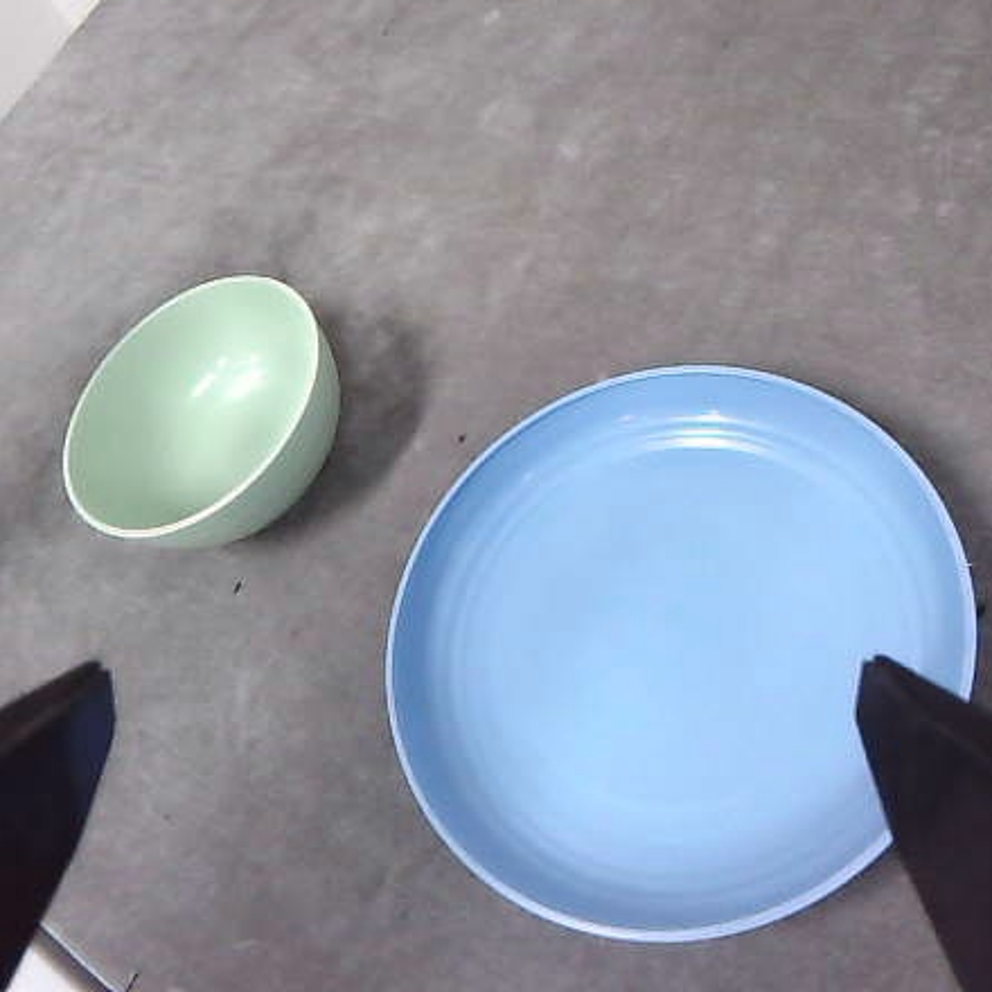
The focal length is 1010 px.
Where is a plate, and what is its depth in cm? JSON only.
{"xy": [682, 641], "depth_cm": 35.2}
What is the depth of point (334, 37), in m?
0.65
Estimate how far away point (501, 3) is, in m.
0.59
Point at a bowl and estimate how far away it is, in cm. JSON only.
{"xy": [199, 413], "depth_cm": 50.5}
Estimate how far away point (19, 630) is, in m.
0.50
